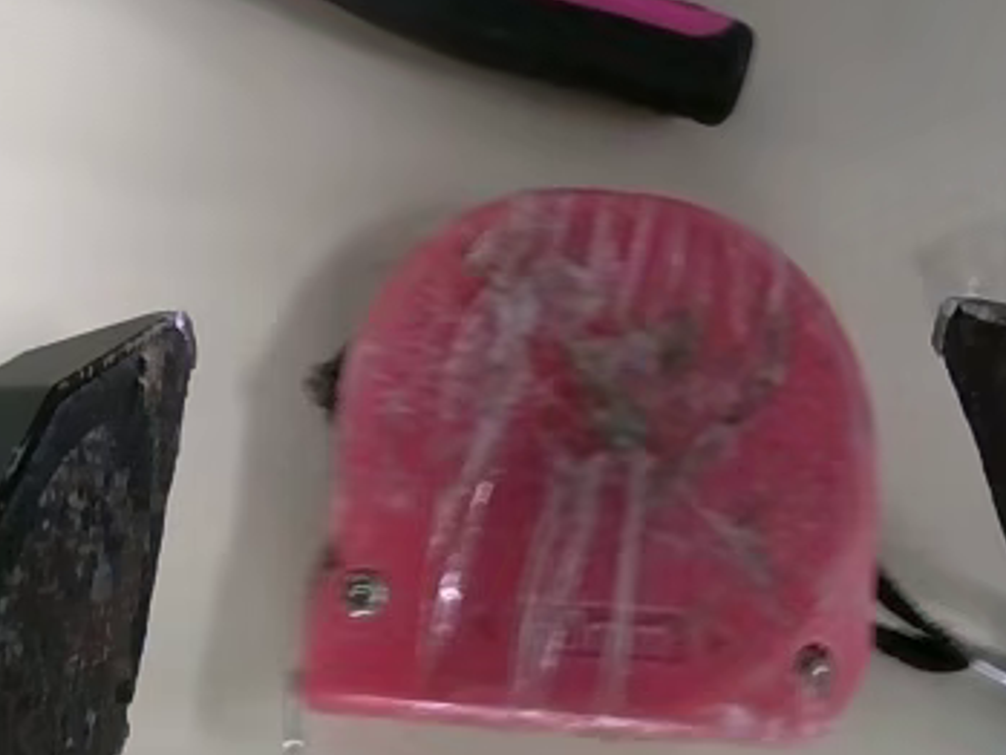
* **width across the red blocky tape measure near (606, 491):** 5.3 centimetres
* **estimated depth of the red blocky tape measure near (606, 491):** 10.9 centimetres
